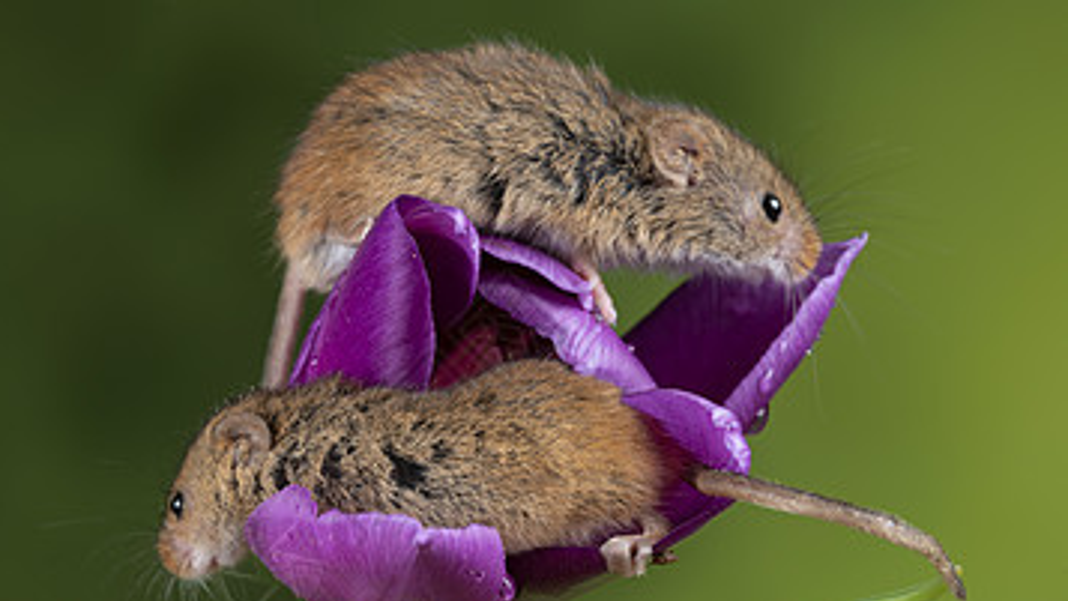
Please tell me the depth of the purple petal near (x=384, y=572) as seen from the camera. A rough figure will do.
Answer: 31 cm
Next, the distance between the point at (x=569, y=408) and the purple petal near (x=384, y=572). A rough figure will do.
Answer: 3 cm
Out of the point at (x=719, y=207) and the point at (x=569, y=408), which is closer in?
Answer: The point at (x=569, y=408)
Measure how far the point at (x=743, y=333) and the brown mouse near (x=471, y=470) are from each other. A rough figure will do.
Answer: 6 cm
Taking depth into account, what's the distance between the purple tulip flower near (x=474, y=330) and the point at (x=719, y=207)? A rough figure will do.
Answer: 5 cm
